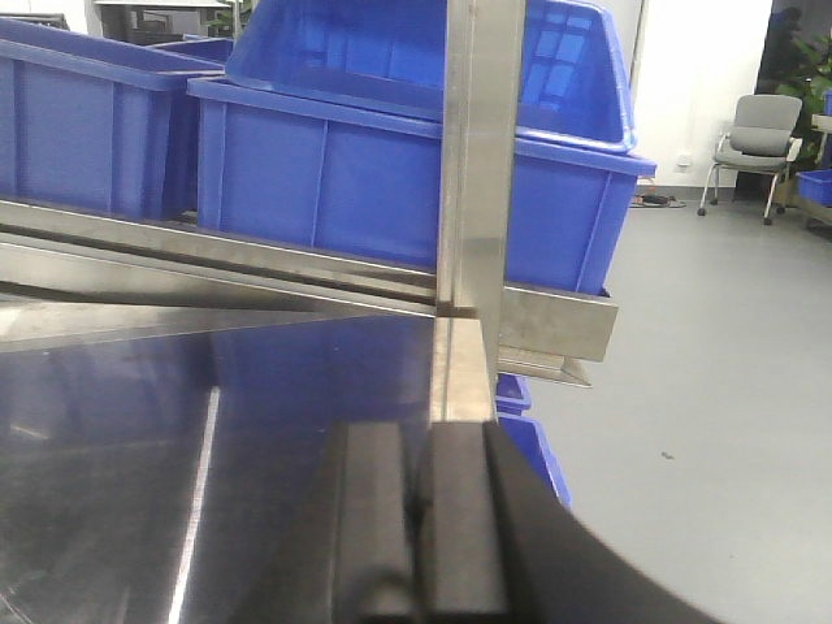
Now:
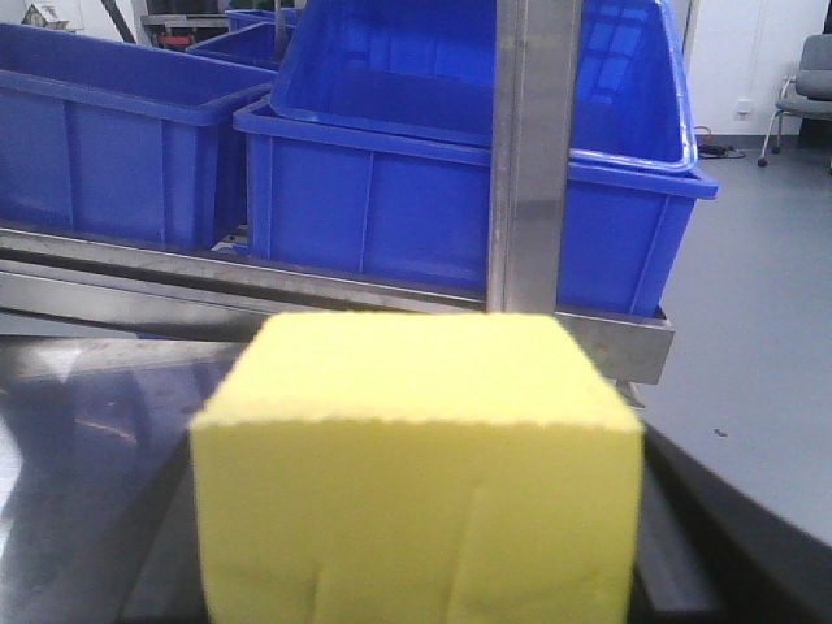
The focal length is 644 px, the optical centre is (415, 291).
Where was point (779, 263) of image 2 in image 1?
[719, 301]
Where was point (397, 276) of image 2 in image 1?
[348, 251]
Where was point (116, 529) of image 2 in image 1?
on the gripper
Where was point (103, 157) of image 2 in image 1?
[51, 121]
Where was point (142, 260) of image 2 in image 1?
[86, 226]
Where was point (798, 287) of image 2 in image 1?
[737, 324]
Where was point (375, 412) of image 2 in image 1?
out of view
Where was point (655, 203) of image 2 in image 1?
[598, 181]
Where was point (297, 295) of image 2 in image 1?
[245, 266]
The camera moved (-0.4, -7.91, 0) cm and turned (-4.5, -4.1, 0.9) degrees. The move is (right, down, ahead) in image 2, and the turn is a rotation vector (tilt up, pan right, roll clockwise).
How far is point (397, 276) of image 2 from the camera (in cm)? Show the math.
Same point in image 1: (348, 251)
Lens distortion: small
Without the rotation = (348, 251) rotated by (4.5, 4.1, -0.9) degrees = (393, 201)
Disparity in y = 201 - 276 = -75 px
Pixels from centre = 201 - 291 = -90 px
Depth = (focal length * move down - pixels from centre * move ahead) / disparity = (644 * (-7.91) - (-90) * 0) / (-75) = (-5094.04 - 0) / (-75) = -5094.04 / (-75) = 67.9 cm
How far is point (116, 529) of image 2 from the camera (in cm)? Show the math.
Same point in image 1: it moves with the camera, so can't triangulate
Estimated depth ~ 8.6 cm
